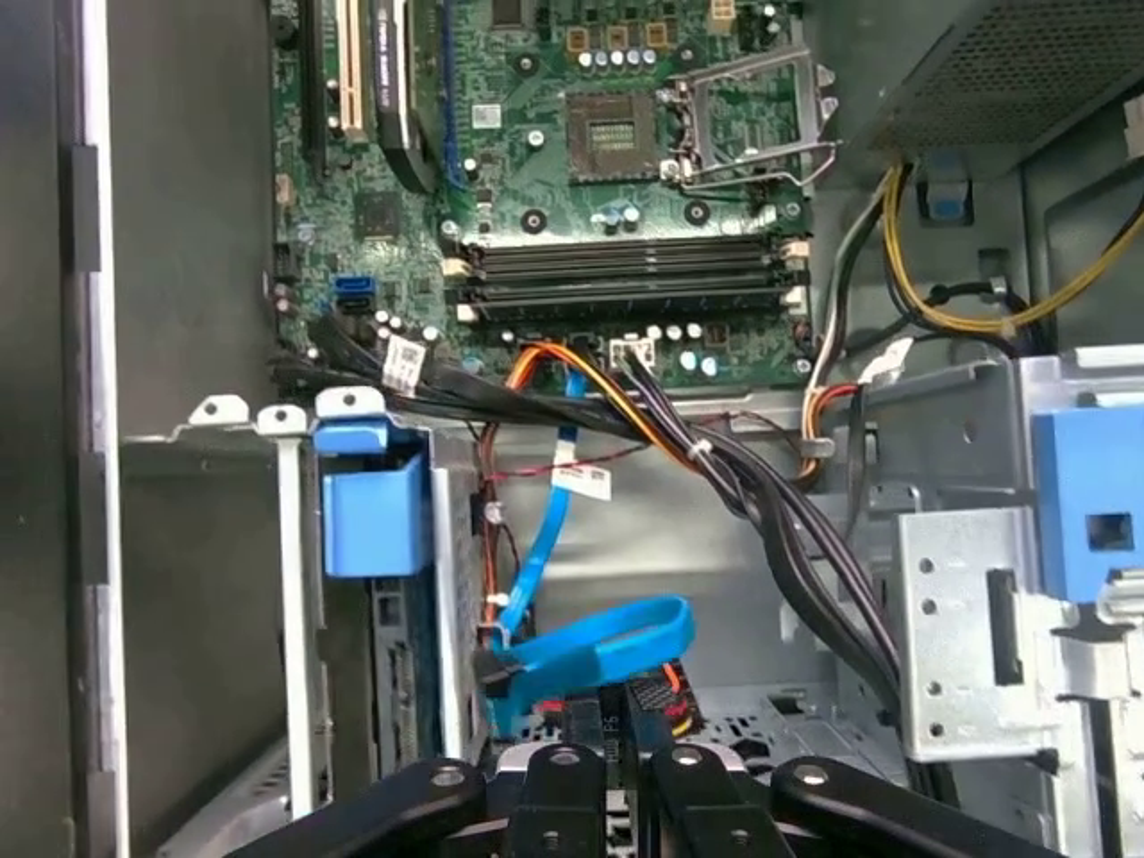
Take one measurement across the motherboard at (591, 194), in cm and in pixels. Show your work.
True size ≈ 24.4 cm
Endpoints: (275, 191), (808, 197)
Size in the image = √((808 - 275)² + (197 - 191)²) = 533 px
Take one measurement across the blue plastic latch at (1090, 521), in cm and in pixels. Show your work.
True size ≈ 4.5 cm
Endpoints: (1087, 408), (1093, 601)
Size in the image = √((1093 - 1087)² + (601 - 408)²) = 193 px
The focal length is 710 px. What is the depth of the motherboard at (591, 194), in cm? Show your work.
Distance = focal length · true size / size in the image = 710 · 24.4 / 533 = 32.5 cm
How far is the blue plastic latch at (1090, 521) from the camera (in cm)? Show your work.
Distance = focal length · true size / size in the image = 710 · 4.5 / 193 = 16.6 cm
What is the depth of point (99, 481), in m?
0.170
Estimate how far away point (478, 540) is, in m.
0.251
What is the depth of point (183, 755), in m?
0.220
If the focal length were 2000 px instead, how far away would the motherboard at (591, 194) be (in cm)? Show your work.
Distance = focal length · true size / size in the image = 2000 · 24.4 / 533 = 91.6 cm
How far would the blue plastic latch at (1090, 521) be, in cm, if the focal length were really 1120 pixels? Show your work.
Distance = focal length · true size / size in the image = 1120 · 4.5 / 193 = 26.1 cm
